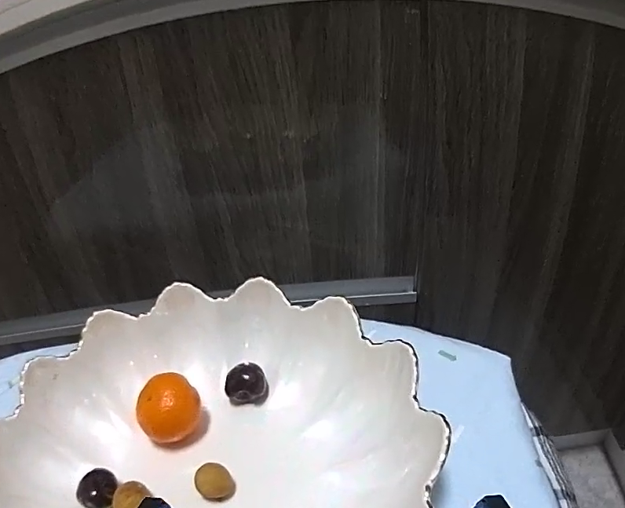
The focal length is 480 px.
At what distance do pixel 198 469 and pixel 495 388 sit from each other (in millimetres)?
208

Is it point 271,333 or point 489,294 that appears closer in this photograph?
point 271,333

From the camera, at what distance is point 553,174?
0.477m

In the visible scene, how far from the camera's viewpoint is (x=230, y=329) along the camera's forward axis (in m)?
0.345

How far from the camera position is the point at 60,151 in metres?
0.449

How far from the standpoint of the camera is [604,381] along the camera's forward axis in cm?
64.3

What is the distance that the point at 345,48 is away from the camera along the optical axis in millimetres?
417

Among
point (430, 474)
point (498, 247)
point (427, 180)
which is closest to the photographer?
point (430, 474)

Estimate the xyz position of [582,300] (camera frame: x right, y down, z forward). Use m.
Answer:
(0.350, 0.044, 0.562)

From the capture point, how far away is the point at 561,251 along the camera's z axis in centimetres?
52.6

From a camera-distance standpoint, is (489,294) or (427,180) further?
(489,294)

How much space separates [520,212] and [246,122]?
30.2cm

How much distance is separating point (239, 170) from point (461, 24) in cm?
25.7

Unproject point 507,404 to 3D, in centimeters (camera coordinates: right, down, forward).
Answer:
(13.4, 9.8, 29.9)

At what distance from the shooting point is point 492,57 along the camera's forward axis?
0.417 meters

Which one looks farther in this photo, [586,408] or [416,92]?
[586,408]

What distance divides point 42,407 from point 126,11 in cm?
34.5

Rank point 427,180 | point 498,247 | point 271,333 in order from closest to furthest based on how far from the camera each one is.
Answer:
point 271,333, point 427,180, point 498,247

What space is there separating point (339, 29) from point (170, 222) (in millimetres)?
259

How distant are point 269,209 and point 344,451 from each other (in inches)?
11.13

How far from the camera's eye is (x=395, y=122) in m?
0.454

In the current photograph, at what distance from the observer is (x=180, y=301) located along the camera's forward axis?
1.142ft

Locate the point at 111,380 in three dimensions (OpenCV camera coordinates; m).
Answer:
(-0.147, 0.086, 0.322)
